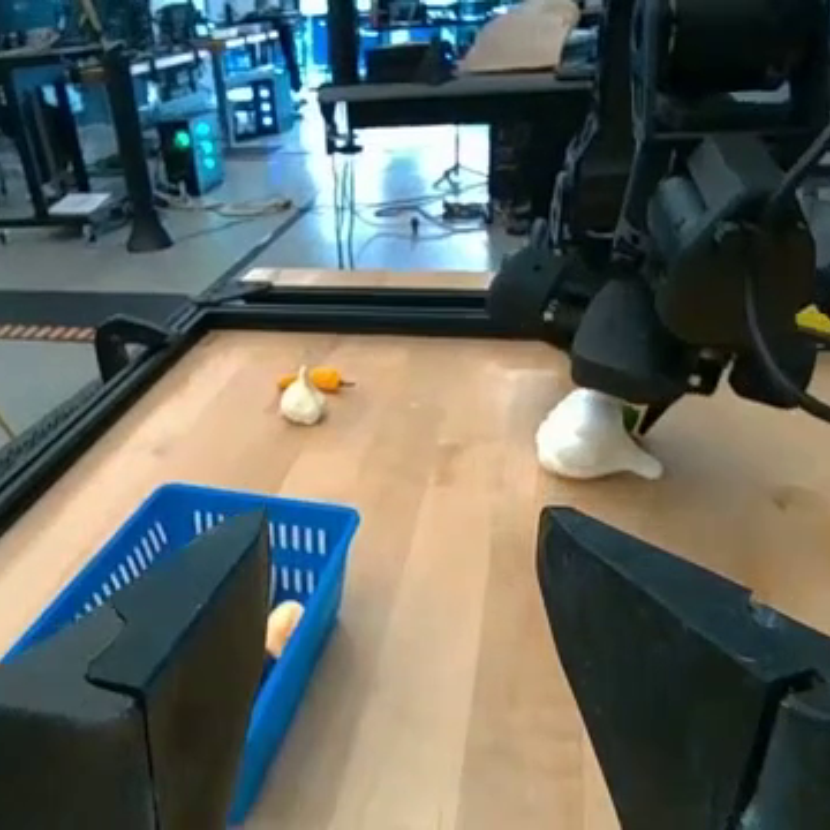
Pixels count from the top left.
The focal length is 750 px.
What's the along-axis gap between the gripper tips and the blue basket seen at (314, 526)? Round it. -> About 24 centimeters
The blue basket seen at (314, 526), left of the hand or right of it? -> Left
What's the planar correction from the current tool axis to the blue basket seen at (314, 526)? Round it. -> 3 centimeters left, 12 centimeters down
